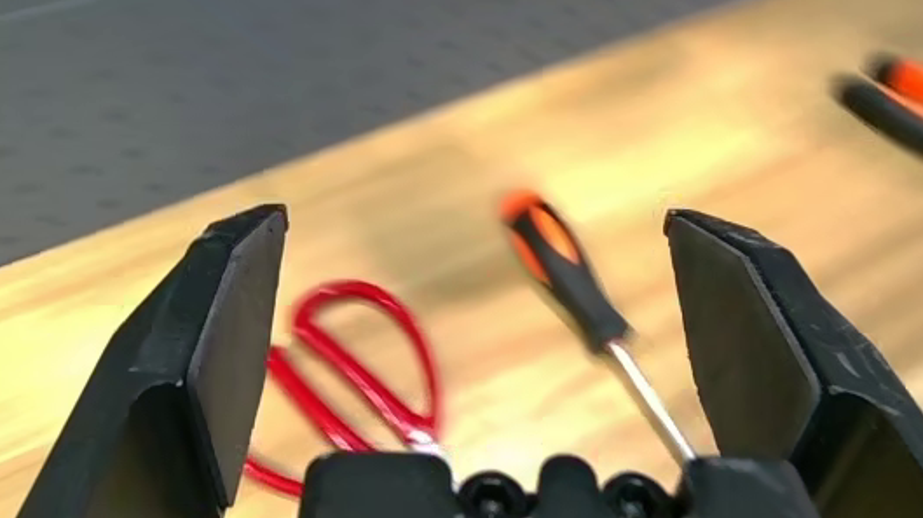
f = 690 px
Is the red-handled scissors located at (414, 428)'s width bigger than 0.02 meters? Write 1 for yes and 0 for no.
1

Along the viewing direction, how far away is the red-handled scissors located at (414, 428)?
0.276 meters

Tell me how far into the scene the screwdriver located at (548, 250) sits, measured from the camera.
0.309 meters

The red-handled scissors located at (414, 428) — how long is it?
0.079 meters

